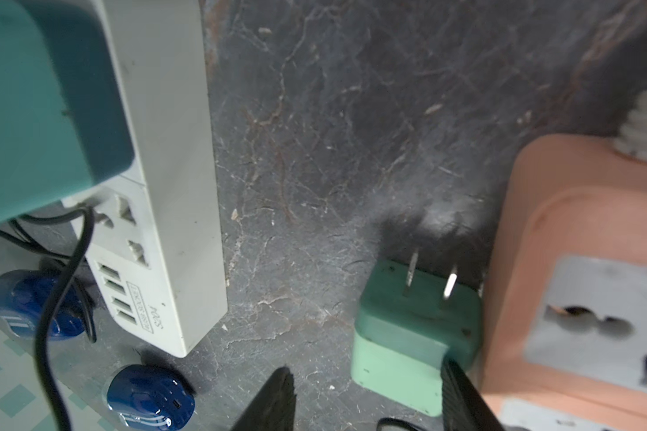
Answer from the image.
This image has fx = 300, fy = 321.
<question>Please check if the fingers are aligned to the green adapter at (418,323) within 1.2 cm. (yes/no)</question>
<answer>no</answer>
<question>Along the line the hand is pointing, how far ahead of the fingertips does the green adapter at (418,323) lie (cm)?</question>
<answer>1.0 cm</answer>
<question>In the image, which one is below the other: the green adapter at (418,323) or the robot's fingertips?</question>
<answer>the robot's fingertips</answer>
